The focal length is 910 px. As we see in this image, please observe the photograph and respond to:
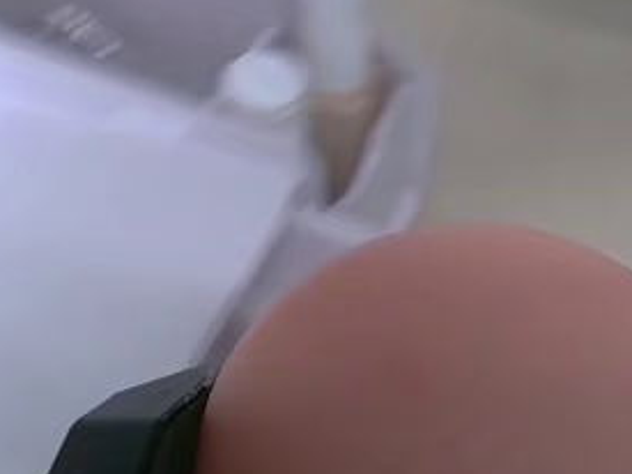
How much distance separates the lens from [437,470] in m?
0.074

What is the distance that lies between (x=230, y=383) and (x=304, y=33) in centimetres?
22.0

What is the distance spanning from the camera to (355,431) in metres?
0.076

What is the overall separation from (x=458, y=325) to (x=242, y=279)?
0.128m

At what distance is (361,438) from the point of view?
7.6 centimetres

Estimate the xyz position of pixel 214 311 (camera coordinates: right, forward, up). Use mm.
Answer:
(-22, 198, -16)

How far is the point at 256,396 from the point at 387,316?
14 mm

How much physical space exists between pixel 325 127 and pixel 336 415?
9.42 inches

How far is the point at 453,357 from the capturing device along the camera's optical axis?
0.079 meters

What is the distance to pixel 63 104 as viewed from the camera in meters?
0.244

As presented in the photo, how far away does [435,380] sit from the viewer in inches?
3.05

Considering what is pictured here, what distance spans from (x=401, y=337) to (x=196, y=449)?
0.021m

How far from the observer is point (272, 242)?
0.215 meters

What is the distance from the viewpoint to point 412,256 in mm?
86

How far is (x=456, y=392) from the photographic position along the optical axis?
0.253 ft

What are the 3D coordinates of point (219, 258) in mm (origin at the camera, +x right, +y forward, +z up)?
(-22, 208, -5)

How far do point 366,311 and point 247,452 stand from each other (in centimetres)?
1.7

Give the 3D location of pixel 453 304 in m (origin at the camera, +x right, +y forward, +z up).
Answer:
(0.012, 0.081, -0.006)
